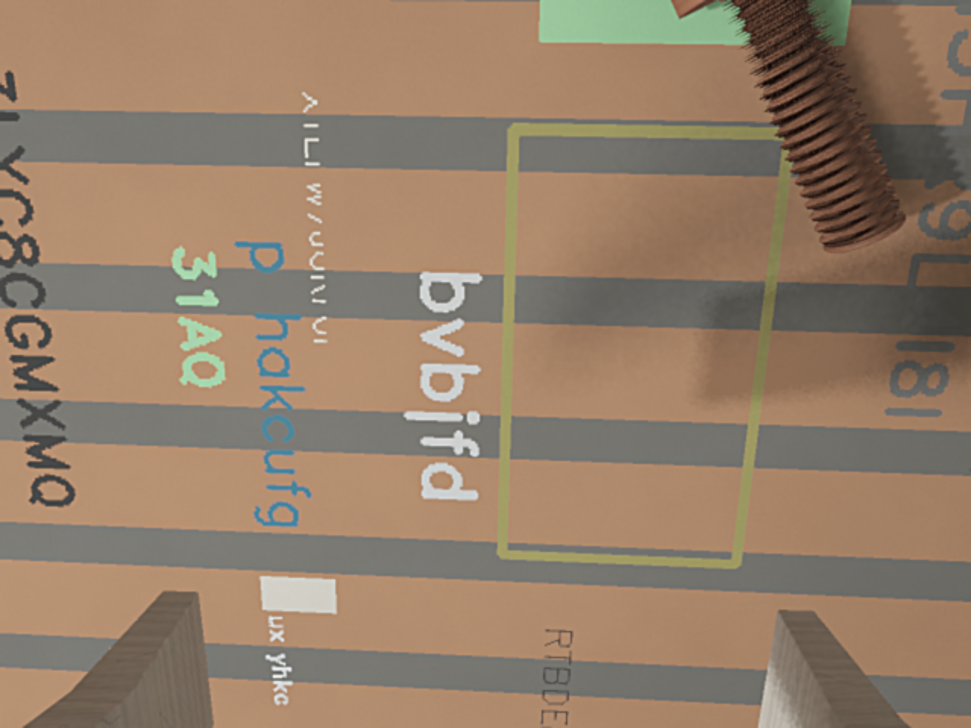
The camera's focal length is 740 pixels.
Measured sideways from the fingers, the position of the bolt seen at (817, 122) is 2 in to the right.
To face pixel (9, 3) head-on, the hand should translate 4 in to the left and 4 in up.
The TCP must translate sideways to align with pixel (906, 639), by 4 in to the right.
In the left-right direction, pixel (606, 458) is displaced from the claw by 1 in to the right.
